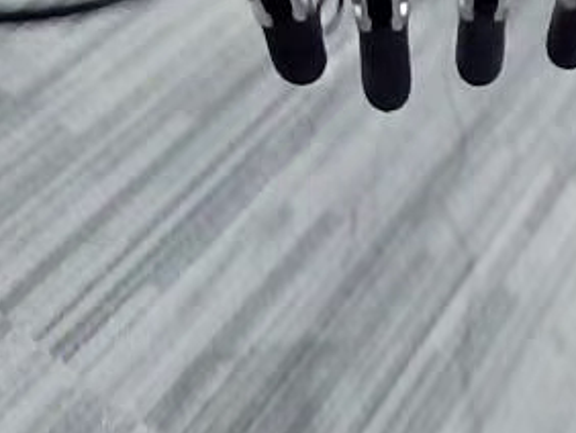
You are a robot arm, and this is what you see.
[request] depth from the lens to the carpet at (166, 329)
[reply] Approx. 62.3cm
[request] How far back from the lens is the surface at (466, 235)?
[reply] Approx. 62.7cm
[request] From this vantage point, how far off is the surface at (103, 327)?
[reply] Approx. 63.1cm
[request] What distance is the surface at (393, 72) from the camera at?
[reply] Approx. 19.8cm
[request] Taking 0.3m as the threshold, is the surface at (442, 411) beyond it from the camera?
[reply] Yes
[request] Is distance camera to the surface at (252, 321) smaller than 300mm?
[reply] No
